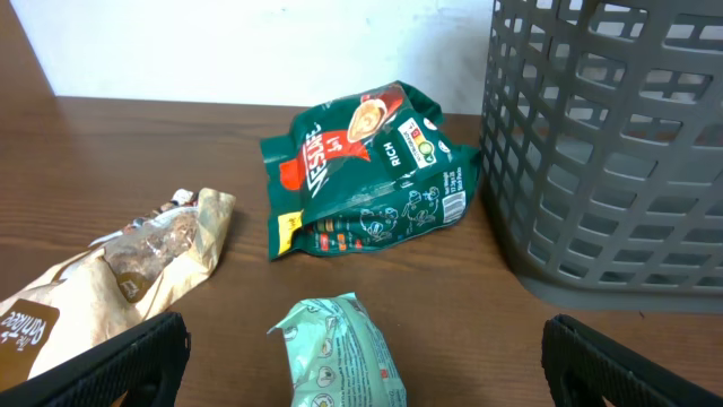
The small teal packet at (345, 374), left or right of the fingertips, and how much? No need to be exact. Write numbers in words.
=> left ten millimetres
how far is the small teal packet at (345, 374) off the gripper line vertically in the hand cam
No need to be exact. Write numbers in words.
=> down one hundred one millimetres
How far ahead of the fingertips is the small teal packet at (345, 374), measured along the gripper's pointing direction? No need to be exact. Write numbers in words.
=> sixty-nine millimetres
